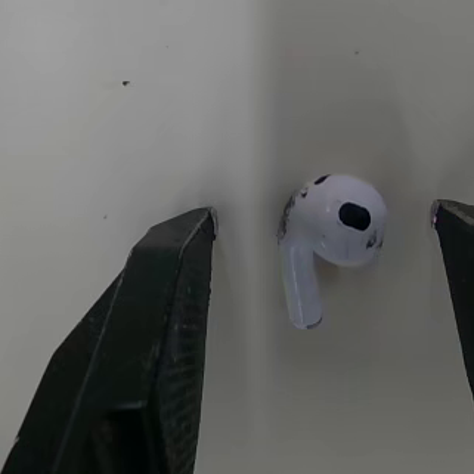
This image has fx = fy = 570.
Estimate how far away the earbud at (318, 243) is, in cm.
10.0
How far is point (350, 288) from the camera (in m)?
0.10
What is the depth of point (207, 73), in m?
0.10
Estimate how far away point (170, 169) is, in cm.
10.2
